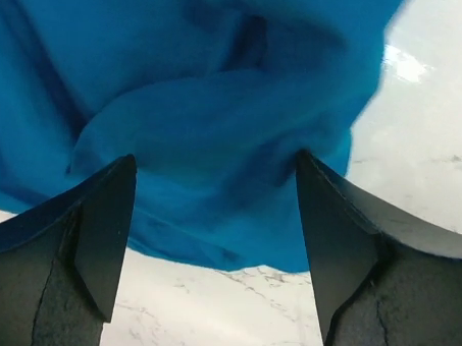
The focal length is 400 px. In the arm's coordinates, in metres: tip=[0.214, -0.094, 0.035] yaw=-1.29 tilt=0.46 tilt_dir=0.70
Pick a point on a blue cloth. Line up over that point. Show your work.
Blue cloth: at (187, 19)
Going straight down, the gripper lands at: (214, 163)
Error right in the picture ≈ -0.013 m
Error up in the picture ≈ 0.049 m
Picture right, in the arm's axes = (cos(yaw), sin(yaw)) = (cos(-1.29), sin(-1.29)) = (0.277, -0.961)
Picture up, in the arm's axes = (-sin(yaw), cos(yaw)) = (0.961, 0.277)
Move = error right × picture right + error up × picture up = -0.013 × (0.277, -0.961) + 0.049 × (0.961, 0.277) = (0.043, 0.026) m
Goal = tip + move = (0.214, -0.094) + (0.043, 0.026) = (0.257, -0.068) m
Distance to move = √(0.043² + 0.026²) = 0.050 m
Lined up already (within 0.02 m)? 0.050 ≥ 0.02, so no
